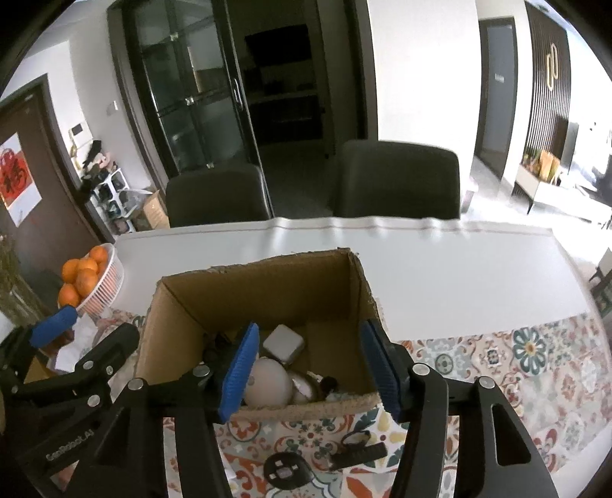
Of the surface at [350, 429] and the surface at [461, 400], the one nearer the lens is the surface at [461, 400].
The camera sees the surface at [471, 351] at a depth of 27.9 cm.
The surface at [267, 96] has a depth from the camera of 231.1 cm.
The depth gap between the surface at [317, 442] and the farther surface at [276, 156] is 250.5 cm.
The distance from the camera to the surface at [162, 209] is 157.8 cm.
